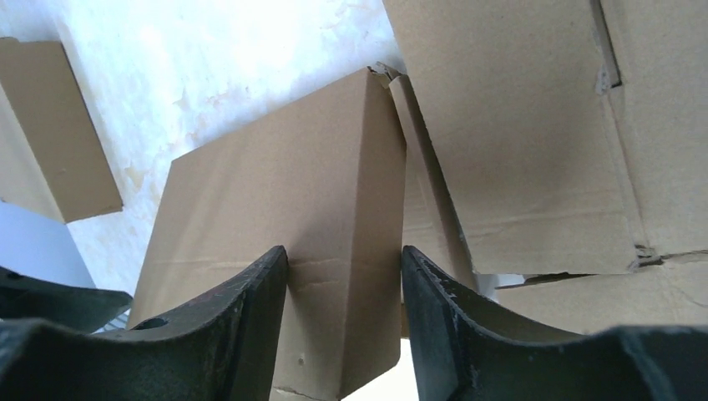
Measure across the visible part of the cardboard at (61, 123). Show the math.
Physical size ~ 18.4 cm
Endpoints: (61, 45), (61, 221)
Size in the image = 221 - 45 = 176 px
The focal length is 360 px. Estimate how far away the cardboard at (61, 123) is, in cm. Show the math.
Depth = focal length * physical size / size in the image = 360 * 18.4 / 176 = 37.6 cm
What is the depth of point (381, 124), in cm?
15.2
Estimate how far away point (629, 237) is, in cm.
11.8
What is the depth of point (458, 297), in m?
0.09
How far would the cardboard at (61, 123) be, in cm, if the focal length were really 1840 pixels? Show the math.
Depth = focal length * physical size / size in the image = 1840 * 18.4 / 176 = 192.4 cm
